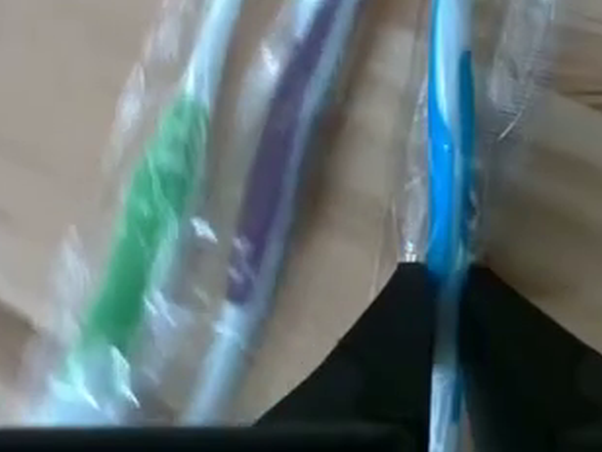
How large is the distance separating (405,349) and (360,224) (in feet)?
0.158

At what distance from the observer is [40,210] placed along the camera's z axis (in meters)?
0.148

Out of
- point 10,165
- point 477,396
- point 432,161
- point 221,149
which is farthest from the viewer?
point 10,165

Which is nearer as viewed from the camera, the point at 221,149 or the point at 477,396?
the point at 477,396

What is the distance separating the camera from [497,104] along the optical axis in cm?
10.6

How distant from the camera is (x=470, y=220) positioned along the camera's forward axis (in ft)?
0.354

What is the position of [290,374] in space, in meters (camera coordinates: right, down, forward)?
(-0.002, 0.029, 0.126)

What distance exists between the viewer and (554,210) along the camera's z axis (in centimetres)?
10.3

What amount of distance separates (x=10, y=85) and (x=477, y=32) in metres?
0.103

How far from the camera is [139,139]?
136 mm

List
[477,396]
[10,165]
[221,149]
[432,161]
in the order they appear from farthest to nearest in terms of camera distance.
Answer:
1. [10,165]
2. [221,149]
3. [432,161]
4. [477,396]

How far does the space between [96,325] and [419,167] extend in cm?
7.6

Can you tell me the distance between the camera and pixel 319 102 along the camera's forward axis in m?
0.118

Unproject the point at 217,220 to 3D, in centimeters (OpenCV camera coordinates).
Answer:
(-1.6, -0.1, 12.9)

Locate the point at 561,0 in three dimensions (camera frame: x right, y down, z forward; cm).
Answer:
(4.4, -3.8, 10.0)

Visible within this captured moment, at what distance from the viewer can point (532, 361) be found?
0.222 ft

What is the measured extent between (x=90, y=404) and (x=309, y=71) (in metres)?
0.084

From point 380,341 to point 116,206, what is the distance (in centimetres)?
8.2

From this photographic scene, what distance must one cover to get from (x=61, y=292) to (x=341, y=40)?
82 millimetres

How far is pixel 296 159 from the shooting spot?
0.120 m

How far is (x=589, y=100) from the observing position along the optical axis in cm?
9.9

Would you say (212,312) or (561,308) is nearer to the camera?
(561,308)

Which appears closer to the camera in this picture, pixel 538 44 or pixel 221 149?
pixel 538 44
